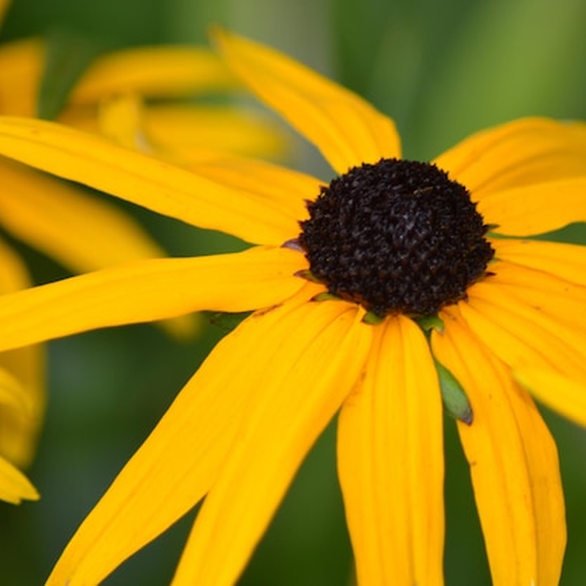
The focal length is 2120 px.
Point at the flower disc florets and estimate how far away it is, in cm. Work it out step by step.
Location: (396, 238)
Edges: (301, 225), (493, 252)
Apparent span = √((493 − 301)² + (252 − 225)²) = 194 px
True span ≈ 1.6 cm
Distance from the camera = focal length × true span / apparent span = 2120 × 1.6 / 194 = 17.5 cm
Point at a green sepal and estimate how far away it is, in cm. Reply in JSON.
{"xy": [454, 395], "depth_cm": 16.8}
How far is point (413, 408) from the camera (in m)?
0.165
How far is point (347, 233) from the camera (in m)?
0.174
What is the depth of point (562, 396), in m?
0.151
